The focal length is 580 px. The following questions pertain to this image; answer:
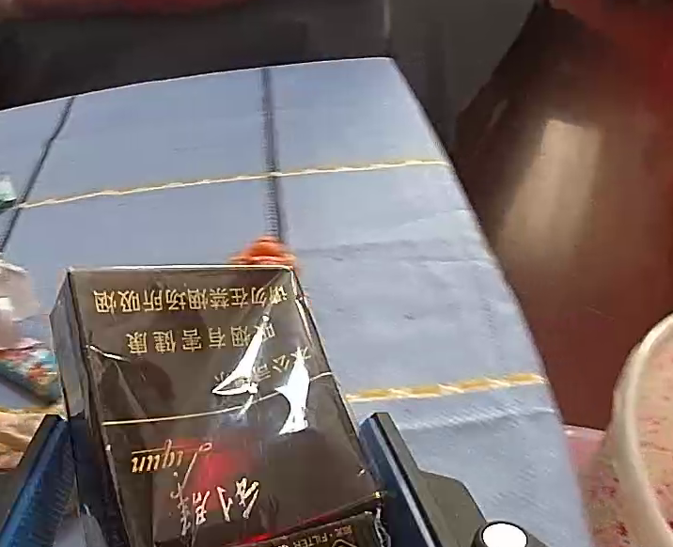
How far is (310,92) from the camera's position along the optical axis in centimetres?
41.6

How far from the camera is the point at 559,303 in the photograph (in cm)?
95.1

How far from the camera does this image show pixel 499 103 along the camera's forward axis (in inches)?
55.25

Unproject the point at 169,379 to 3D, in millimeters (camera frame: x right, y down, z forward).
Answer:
(-30, 20, 101)

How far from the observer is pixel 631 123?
4.487 feet

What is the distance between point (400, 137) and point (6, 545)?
0.34 m

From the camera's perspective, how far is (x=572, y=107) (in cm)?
140.8

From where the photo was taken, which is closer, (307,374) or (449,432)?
(307,374)

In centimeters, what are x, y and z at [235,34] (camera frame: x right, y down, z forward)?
(-9.3, -24.1, 53.8)

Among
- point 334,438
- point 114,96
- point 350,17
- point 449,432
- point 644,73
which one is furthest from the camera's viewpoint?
point 644,73

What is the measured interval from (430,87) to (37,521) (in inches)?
33.10

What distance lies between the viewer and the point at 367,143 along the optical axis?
0.36 metres

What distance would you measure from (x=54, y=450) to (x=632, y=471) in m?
0.30

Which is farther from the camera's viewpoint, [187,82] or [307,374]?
[187,82]

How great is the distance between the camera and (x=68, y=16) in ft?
2.00

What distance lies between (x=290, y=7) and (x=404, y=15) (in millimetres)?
201

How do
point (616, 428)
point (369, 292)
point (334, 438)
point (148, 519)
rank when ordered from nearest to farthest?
point (148, 519) → point (334, 438) → point (369, 292) → point (616, 428)

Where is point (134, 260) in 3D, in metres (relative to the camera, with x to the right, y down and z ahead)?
(-0.106, -0.007, 0.291)

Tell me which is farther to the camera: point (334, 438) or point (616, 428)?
point (616, 428)

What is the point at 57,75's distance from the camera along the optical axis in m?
0.69

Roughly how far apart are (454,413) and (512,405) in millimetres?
26

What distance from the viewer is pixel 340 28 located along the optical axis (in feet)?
1.75

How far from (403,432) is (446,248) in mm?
108
